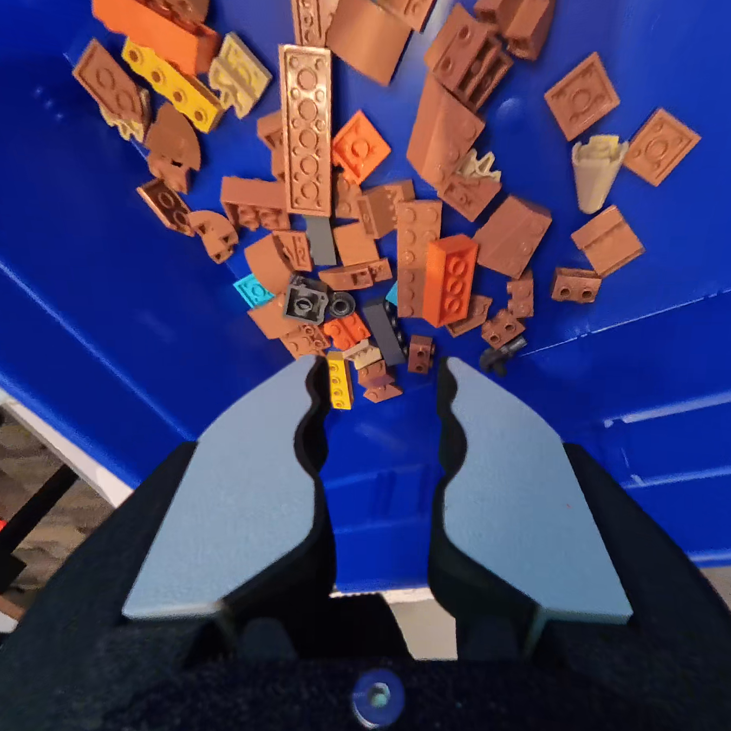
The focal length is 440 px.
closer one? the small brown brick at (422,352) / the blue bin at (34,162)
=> the blue bin
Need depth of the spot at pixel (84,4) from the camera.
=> 14.9 cm
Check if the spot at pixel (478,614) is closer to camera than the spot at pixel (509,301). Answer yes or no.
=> yes
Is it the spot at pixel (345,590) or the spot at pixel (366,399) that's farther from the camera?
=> the spot at pixel (366,399)
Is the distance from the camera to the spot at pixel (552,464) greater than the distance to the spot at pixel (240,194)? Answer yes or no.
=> no
